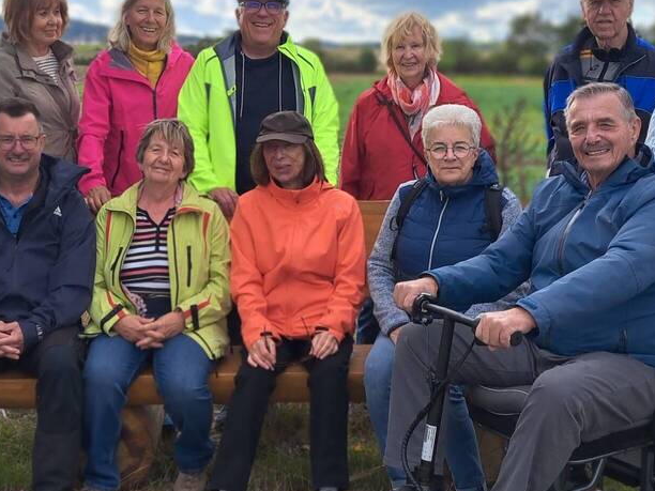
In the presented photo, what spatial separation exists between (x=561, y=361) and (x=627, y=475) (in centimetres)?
65

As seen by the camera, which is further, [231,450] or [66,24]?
[66,24]

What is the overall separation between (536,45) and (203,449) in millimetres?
58540

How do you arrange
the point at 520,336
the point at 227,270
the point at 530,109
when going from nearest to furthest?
1. the point at 520,336
2. the point at 227,270
3. the point at 530,109

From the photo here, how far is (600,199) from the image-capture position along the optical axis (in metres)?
4.19

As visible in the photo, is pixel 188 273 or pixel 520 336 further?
pixel 188 273

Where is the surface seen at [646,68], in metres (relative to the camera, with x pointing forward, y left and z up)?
(5.46, -1.72, 0.95)

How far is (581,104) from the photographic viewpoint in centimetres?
413

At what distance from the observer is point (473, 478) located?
15.1ft

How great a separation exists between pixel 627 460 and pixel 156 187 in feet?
8.63

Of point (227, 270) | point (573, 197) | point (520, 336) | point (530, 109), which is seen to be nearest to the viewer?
point (520, 336)

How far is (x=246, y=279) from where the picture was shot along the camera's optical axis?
5.10 m

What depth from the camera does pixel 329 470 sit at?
15.9 ft

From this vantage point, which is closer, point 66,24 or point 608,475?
point 608,475

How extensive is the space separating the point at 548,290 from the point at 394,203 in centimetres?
135

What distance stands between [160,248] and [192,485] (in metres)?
1.25

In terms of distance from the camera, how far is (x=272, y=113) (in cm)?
539

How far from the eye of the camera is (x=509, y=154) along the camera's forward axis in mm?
10516

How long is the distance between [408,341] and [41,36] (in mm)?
2815

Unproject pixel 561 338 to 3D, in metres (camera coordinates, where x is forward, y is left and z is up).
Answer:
(4.14, -0.97, -0.39)

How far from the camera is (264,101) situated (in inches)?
220

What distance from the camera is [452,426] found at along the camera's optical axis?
14.8ft

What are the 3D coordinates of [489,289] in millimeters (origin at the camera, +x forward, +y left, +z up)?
(4497, -730, -199)
